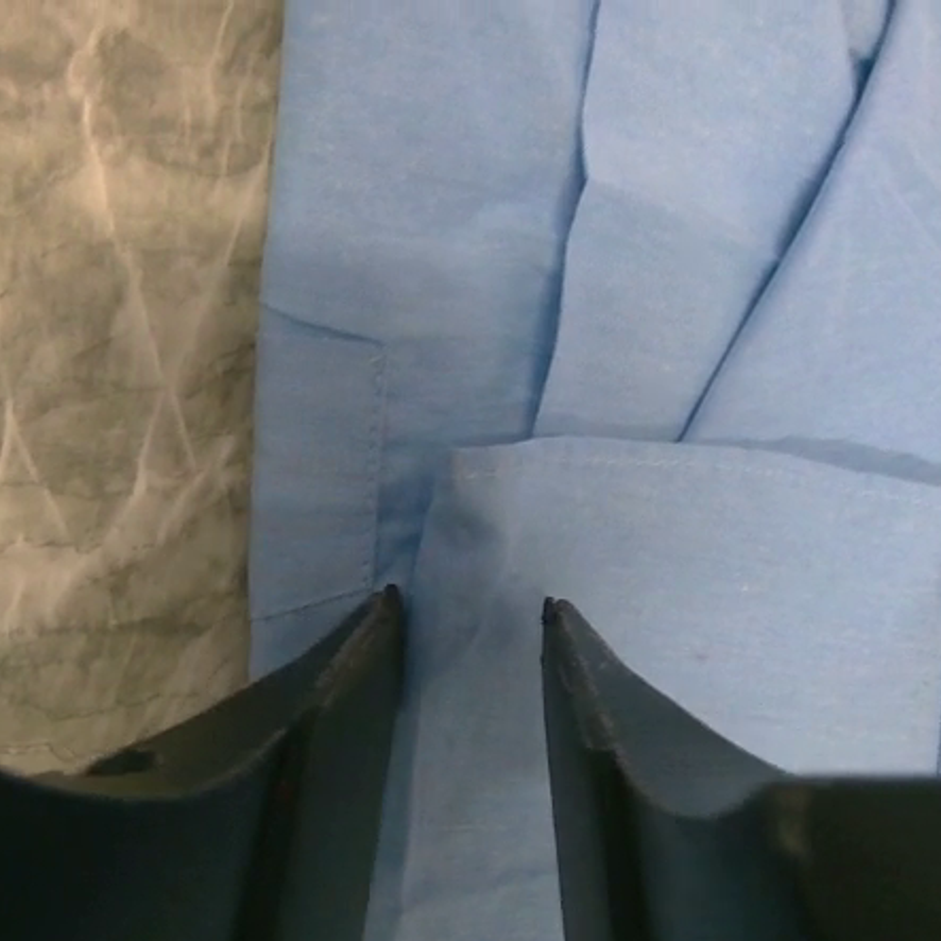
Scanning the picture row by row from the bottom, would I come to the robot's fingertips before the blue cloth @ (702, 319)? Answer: Yes.
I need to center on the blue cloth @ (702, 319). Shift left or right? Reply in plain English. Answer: Right, that's it.
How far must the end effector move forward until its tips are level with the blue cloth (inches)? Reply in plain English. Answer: The blue cloth is 2.4 in ahead.
